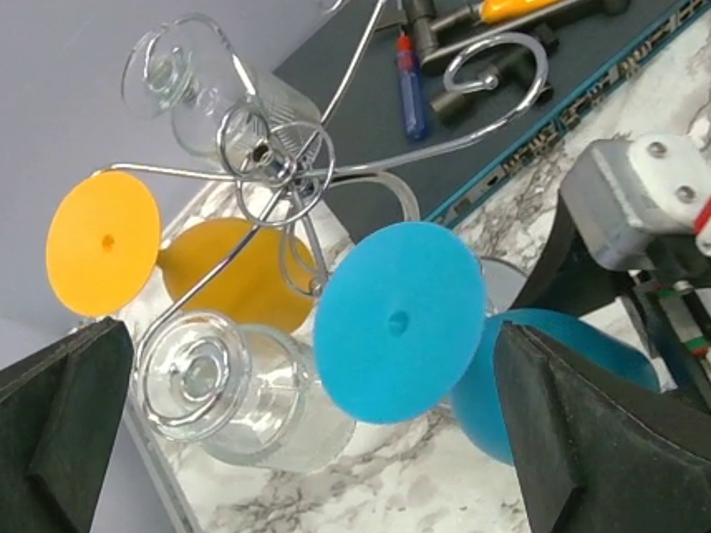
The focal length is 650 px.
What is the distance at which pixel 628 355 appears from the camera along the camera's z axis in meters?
0.281

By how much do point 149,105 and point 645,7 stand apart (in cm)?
45.0

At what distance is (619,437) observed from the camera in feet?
0.297

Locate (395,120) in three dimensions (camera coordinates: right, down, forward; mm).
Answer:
(39, -146, 645)

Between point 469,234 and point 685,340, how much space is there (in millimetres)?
378

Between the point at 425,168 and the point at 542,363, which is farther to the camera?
the point at 425,168

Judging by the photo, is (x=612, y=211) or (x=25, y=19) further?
(x=25, y=19)

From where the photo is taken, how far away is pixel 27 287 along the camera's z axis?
0.750 meters

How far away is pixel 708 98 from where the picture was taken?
563 mm

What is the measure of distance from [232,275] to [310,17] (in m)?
0.452

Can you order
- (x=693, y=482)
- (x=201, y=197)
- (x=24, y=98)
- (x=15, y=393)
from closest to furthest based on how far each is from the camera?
(x=693, y=482) → (x=15, y=393) → (x=24, y=98) → (x=201, y=197)

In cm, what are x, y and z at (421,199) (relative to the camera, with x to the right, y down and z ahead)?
(6.1, -6.2, 60.3)

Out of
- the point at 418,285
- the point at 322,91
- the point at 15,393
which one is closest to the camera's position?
the point at 15,393

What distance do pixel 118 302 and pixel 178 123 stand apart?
11.5cm

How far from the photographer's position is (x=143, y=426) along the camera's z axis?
2.348ft

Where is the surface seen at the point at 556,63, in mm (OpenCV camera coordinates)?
(182, -184, 589)

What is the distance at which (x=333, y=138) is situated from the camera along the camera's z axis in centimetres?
67.4

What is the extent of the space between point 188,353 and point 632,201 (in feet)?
0.609

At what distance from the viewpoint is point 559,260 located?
0.310 metres

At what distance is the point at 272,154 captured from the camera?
0.982 feet

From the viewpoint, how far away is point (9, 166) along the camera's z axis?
0.647 meters

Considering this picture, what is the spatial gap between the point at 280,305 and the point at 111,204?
5.45 inches

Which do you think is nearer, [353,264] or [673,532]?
[673,532]
